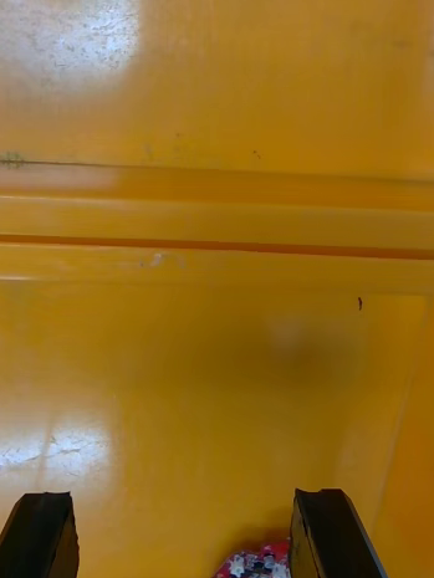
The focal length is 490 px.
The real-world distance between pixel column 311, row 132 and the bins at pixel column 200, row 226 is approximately 3.7in.
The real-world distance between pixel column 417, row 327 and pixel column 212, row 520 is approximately 6.8in.
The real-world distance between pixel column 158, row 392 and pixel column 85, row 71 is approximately 6.7in.
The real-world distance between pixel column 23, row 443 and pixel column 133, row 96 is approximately 7.8in.
